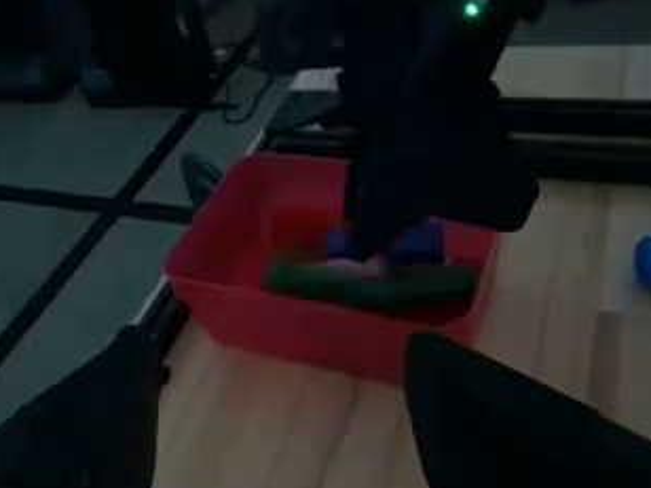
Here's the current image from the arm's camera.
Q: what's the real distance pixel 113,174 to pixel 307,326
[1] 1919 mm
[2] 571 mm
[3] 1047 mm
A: 1
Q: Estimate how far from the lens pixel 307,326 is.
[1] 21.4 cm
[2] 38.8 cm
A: 2
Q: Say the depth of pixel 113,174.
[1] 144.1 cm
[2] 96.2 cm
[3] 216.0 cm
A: 3
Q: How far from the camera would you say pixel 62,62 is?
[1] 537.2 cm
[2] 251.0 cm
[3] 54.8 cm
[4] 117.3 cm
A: 2
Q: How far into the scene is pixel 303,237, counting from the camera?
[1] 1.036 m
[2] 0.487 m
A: 2
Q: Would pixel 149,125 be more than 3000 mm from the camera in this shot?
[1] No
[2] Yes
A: 1
